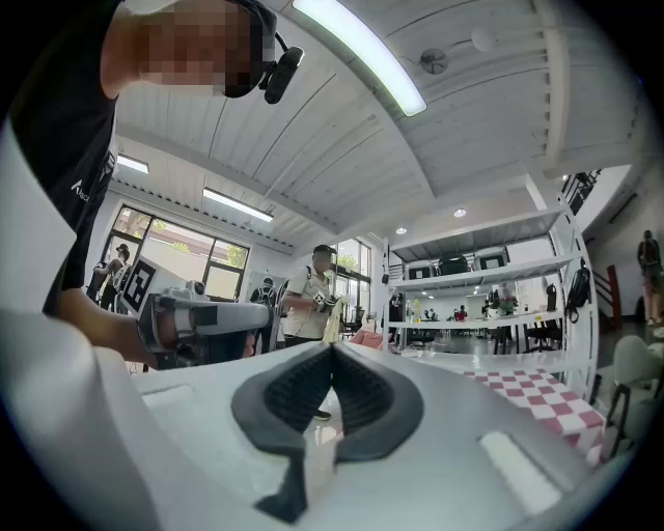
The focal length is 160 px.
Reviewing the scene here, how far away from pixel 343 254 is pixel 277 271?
301.3 centimetres

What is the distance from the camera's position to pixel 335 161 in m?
1.973

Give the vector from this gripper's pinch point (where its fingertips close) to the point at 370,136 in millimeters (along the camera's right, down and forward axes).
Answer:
(468, -1591, 1453)

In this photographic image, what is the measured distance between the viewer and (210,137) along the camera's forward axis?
1.490m

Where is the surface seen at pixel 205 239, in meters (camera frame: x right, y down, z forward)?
(-3.562, -0.684, 3.668)

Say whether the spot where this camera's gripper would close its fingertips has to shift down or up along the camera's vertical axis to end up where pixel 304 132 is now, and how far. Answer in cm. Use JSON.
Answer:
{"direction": "up", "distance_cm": 166.3}

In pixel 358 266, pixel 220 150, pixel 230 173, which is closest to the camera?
pixel 220 150

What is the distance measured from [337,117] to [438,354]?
2.959 meters

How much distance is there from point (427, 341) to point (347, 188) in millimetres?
2985

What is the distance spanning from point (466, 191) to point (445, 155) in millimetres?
659

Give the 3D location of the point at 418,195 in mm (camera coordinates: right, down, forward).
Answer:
(1453, -1151, 2335)

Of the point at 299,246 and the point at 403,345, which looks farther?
the point at 299,246

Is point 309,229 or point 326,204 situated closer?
point 326,204

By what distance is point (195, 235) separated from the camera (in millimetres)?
3487

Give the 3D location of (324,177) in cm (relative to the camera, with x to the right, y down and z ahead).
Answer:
(-13.5, -135.3, 228.9)

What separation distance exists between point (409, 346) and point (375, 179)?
2.584m

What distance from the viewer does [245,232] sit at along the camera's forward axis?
410.8 cm

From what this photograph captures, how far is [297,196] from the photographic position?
2.755 m

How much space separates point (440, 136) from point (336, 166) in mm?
1435

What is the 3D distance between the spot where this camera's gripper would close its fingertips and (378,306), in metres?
7.623

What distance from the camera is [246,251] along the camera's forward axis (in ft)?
14.302

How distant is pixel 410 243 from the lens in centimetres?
172.8

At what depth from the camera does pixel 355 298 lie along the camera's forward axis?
6905 millimetres

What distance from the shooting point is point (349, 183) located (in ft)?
7.709

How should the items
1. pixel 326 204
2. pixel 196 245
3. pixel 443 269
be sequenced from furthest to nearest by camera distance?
pixel 196 245, pixel 326 204, pixel 443 269

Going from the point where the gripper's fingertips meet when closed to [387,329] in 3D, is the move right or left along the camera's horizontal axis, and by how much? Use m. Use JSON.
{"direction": "right", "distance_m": 0.612}

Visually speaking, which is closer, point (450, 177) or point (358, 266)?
point (450, 177)
